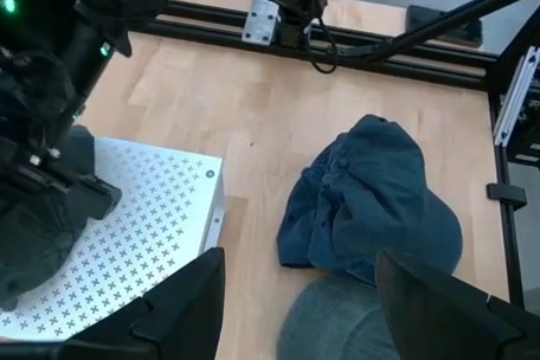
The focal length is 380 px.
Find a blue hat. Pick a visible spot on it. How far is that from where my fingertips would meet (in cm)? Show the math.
Where the fingertips would meet: pixel (299, 260), depth ≈ 11.0 cm
Blue hat: pixel (364, 207), depth ≈ 42.4 cm
Forward = object depth - fingertip depth = 42.4 - 11.0 = 31.4 cm
Right of the fingertips ≈ 10.1 cm
Down from the fingertips ≈ -0.3 cm
Total distance = sqrt(forward^2 + right^2 + down^2) = sqrt(31.4^2 + 10.1^2 + (-0.3)^2) = 33.0 cm
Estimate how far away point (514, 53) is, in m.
0.595
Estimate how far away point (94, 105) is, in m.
0.612
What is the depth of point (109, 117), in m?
0.605
